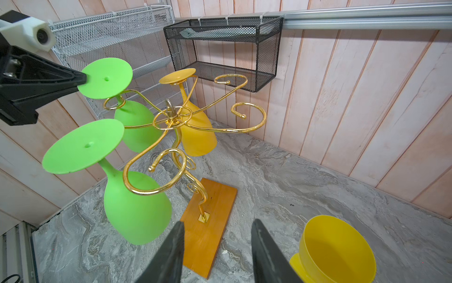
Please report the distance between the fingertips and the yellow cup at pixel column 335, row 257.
approximately 294 mm
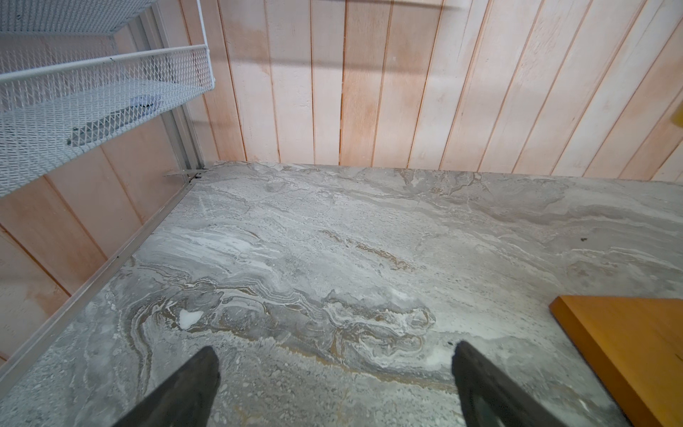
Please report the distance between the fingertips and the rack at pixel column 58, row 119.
approximately 249 mm
